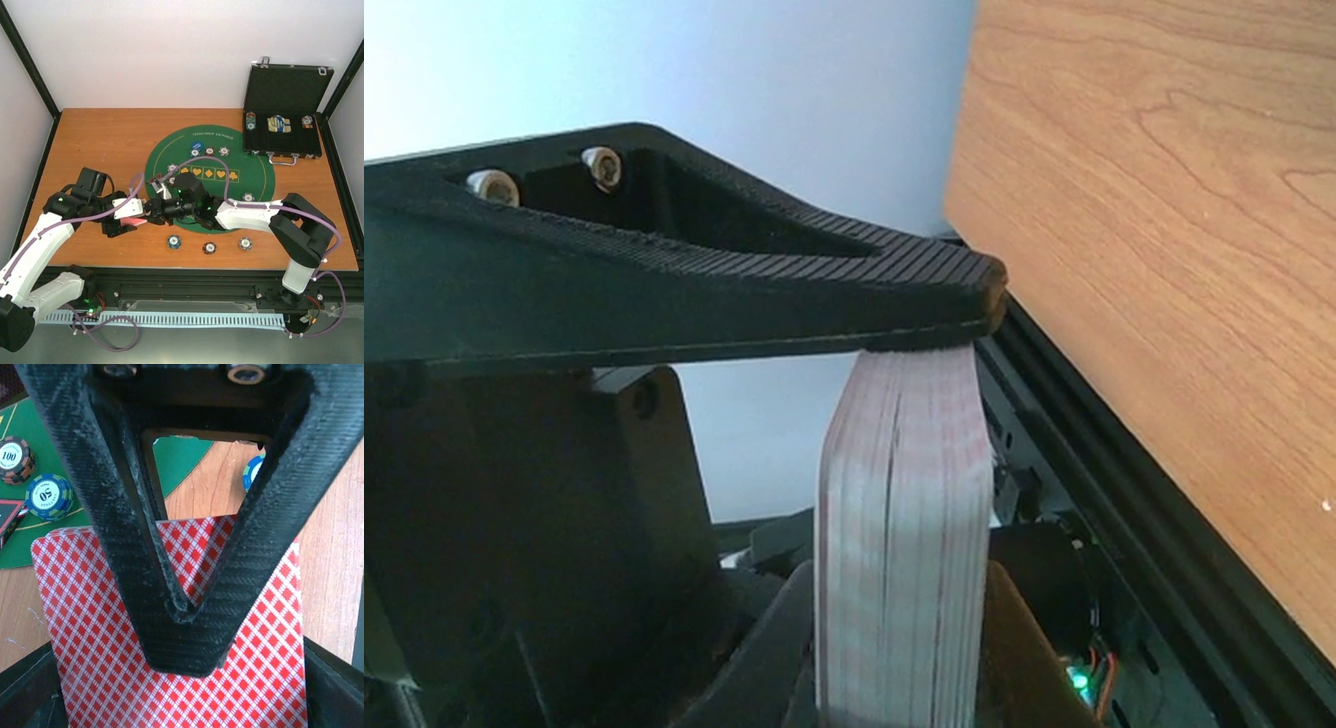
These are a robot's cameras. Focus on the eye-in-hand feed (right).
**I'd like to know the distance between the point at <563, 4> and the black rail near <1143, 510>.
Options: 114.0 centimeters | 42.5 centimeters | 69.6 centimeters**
42.5 centimeters

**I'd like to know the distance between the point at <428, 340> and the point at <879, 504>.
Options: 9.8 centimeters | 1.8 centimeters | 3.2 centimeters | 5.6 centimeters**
5.6 centimeters

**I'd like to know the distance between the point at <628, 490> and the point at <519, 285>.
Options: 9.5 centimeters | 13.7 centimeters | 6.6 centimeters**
6.6 centimeters

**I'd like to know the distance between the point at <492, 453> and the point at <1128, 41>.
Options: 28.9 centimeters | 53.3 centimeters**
28.9 centimeters

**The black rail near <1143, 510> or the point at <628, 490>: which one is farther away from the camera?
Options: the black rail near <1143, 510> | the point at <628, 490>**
the black rail near <1143, 510>

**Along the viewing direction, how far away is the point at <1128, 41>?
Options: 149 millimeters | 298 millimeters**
298 millimeters

